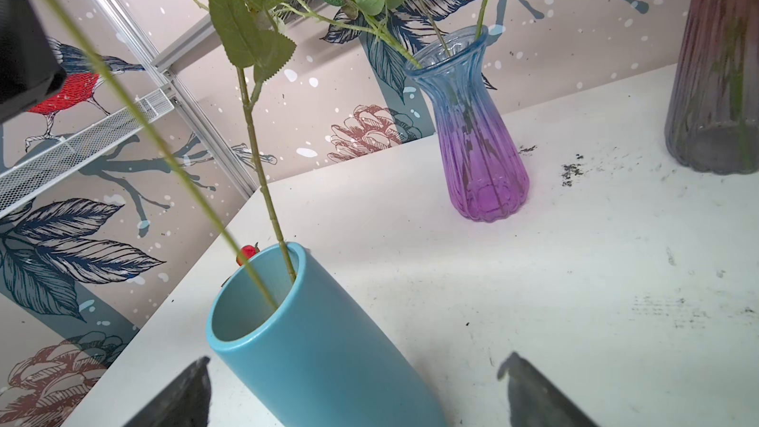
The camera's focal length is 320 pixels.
What's the z-distance of the blue vase from the camera in centimetres? 18.5
Determine whether the blue vase is positioned to the right of the gripper in the frame. Return a boolean. False
Where does the blue vase lie vertically with respect to the gripper's line of approach, according to the wrist camera in centimetres? 9.0 down
